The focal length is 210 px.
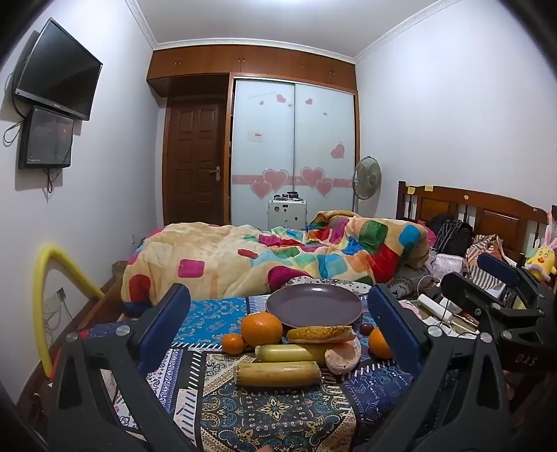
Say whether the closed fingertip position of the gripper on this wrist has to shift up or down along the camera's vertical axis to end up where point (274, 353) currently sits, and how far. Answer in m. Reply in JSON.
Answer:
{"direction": "down", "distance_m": 0.145}

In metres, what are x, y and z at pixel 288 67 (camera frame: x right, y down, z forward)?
(0.111, -1.824, 1.994)

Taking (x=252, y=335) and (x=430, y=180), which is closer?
(x=252, y=335)

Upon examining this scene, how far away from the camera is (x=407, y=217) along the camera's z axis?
1.656 metres

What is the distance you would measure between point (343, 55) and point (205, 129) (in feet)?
6.883

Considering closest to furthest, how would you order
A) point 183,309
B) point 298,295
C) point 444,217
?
point 183,309
point 298,295
point 444,217

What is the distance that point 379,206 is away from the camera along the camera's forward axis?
2070 millimetres

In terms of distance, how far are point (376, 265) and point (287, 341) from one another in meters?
0.578

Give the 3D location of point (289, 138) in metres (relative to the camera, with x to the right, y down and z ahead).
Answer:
(0.117, -0.949, 2.224)

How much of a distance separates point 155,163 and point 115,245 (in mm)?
1445

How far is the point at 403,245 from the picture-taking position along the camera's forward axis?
2.419 feet

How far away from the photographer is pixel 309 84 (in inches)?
82.98

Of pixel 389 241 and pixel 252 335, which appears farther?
pixel 389 241

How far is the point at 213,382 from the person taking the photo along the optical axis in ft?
0.725

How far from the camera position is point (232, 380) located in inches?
9.01

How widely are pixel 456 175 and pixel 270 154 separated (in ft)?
5.931

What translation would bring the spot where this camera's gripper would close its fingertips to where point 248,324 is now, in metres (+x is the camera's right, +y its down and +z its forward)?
(-0.048, 0.120, 0.171)

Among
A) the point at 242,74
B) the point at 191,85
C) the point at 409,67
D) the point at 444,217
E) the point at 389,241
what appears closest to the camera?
the point at 389,241

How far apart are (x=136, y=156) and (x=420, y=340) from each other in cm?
251.9

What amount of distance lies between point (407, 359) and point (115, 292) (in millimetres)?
824

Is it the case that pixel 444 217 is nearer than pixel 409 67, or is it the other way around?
pixel 444 217

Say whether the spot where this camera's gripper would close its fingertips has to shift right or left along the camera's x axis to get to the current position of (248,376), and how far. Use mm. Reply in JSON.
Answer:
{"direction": "left", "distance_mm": 38}

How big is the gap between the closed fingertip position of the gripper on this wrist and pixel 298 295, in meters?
0.364

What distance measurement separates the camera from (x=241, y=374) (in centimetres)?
21.5

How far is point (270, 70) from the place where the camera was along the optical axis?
1964 mm

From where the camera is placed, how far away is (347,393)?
7.72 inches

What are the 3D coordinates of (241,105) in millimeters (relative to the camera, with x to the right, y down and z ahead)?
(-417, -1305, 2059)
